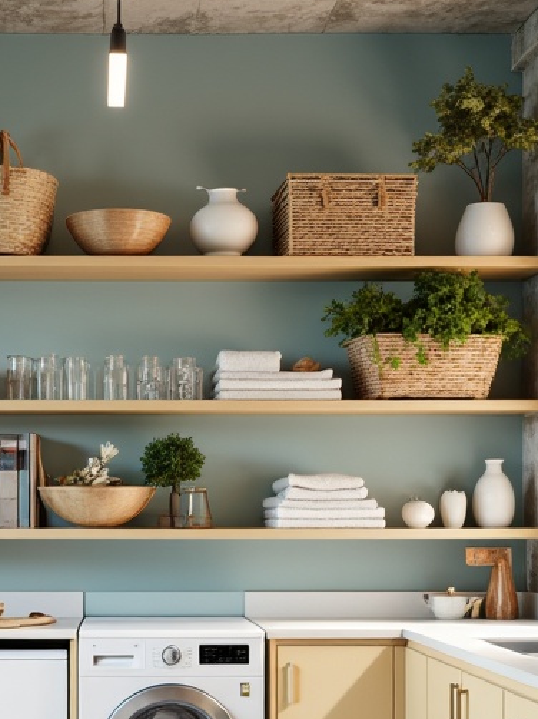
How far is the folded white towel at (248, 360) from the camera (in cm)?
433.6
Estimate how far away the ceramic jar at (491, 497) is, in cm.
448.8
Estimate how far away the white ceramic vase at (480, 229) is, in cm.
436.3
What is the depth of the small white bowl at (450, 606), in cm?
443.4
